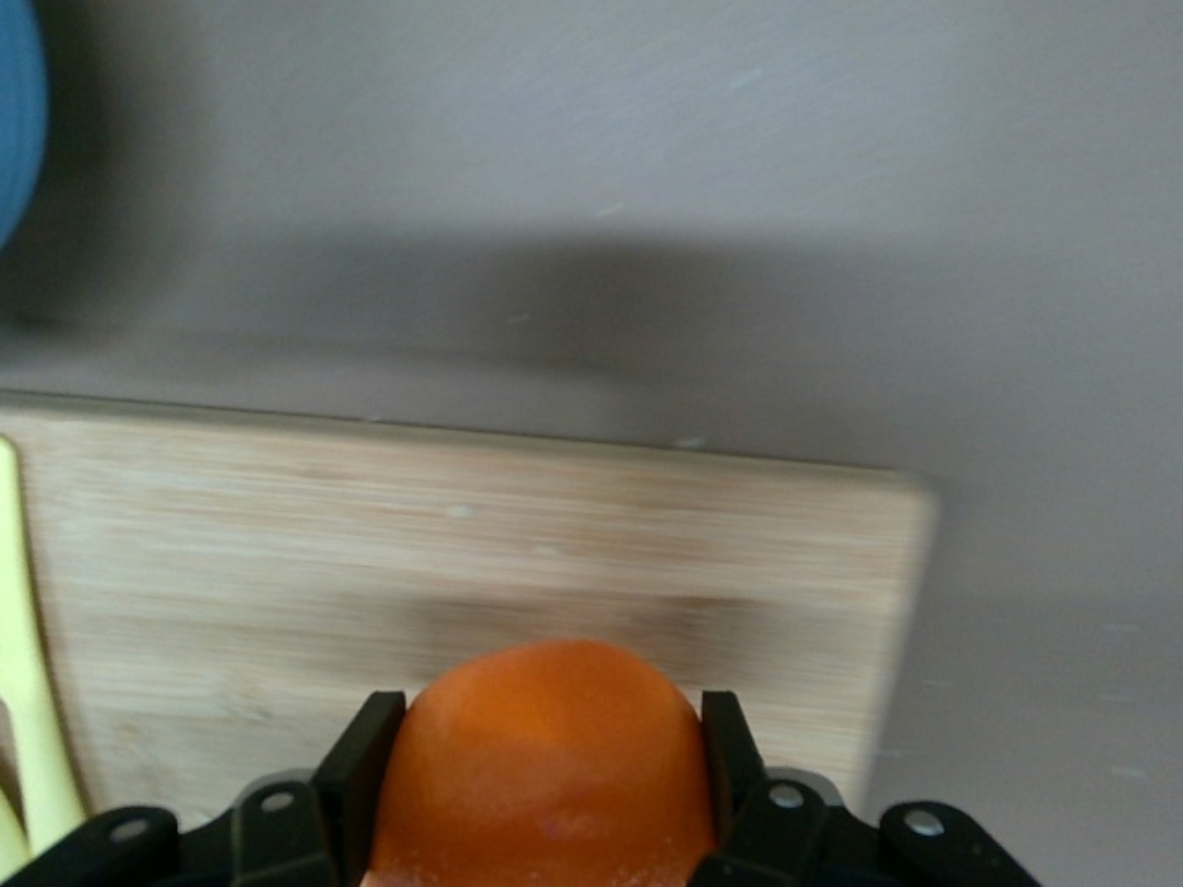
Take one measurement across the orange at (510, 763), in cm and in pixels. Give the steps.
True span: about 5.9 cm
Opposite edges: (389, 763), (705, 763)
Span in pixels = 705 - 389 = 316 px
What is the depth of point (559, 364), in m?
0.18
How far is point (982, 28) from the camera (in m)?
0.15
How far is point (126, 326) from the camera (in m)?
0.18
